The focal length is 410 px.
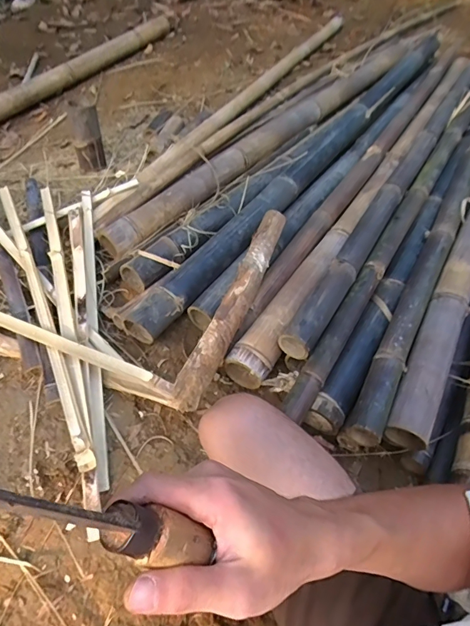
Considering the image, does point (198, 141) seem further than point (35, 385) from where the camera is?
Yes

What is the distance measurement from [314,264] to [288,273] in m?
0.080

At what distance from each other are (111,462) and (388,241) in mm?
903

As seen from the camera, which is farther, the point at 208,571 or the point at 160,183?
the point at 160,183

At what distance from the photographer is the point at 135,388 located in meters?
0.916

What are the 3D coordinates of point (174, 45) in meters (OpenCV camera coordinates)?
(-0.350, -1.544, 2.341)

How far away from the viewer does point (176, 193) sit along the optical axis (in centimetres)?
127.8

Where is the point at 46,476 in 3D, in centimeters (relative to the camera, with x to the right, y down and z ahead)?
(-38.0, 32.9, 81.5)

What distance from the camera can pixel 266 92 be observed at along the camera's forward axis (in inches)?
78.86

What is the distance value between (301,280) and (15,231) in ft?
2.654

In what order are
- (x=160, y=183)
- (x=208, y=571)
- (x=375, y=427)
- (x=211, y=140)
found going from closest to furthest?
(x=208, y=571) < (x=375, y=427) < (x=160, y=183) < (x=211, y=140)

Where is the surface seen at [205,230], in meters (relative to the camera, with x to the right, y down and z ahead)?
(-0.087, -0.242, 1.196)

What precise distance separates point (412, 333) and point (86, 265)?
0.834 m

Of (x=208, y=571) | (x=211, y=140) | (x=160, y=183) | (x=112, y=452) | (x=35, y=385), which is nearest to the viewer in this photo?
(x=208, y=571)

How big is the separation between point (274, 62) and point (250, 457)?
8.127 ft

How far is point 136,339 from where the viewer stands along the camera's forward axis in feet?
3.310

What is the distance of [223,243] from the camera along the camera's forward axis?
1.106m

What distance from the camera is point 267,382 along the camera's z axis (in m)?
0.880

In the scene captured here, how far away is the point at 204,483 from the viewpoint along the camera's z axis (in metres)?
0.240

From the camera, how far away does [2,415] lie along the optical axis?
880 mm

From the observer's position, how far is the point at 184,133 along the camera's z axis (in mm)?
1619

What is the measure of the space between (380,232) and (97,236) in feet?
2.646

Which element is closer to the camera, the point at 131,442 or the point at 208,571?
the point at 208,571
